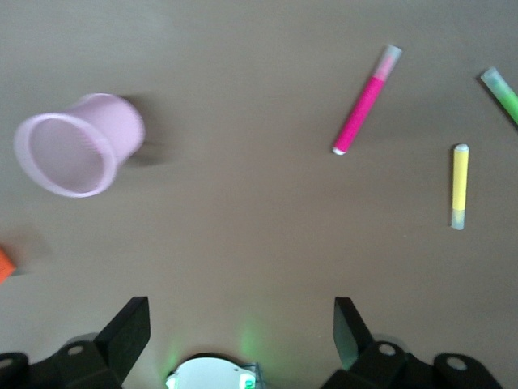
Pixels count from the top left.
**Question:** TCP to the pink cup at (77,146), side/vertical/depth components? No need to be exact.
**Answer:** Left: 21 cm, up: 11 cm, forward: 23 cm.

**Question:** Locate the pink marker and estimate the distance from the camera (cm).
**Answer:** (366,100), 37 cm

